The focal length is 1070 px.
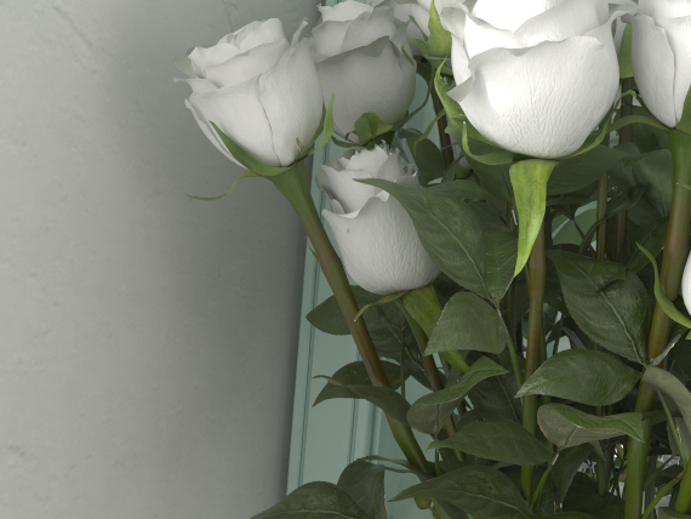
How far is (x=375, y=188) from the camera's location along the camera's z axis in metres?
0.44

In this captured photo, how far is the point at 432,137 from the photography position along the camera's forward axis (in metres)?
0.70

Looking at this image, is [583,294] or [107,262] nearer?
[583,294]

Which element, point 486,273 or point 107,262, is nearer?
point 486,273

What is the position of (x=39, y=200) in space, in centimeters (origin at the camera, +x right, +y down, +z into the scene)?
(-13, -2, 45)

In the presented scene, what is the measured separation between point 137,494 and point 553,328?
10.2 inches

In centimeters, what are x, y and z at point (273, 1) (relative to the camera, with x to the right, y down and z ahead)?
(-4, -15, 60)

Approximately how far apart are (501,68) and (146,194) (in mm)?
219

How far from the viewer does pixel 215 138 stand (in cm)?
43

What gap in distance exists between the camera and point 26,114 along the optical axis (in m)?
0.43

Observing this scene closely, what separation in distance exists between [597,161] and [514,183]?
72 millimetres

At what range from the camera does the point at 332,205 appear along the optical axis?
0.46m

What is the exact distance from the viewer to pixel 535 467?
49 centimetres

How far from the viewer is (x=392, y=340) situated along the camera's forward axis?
0.55 metres

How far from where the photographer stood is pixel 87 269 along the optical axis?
0.48 meters

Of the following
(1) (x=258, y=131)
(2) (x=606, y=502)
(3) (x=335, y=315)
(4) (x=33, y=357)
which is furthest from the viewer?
(3) (x=335, y=315)

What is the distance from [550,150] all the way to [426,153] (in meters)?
0.17

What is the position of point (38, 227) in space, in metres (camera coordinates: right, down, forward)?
(-0.13, -0.01, 0.45)

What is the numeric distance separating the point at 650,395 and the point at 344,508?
162 millimetres

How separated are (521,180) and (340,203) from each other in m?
0.11

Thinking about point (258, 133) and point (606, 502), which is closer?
point (258, 133)

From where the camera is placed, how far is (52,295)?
462 millimetres

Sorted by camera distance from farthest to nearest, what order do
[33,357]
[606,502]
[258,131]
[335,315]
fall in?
[335,315], [606,502], [33,357], [258,131]
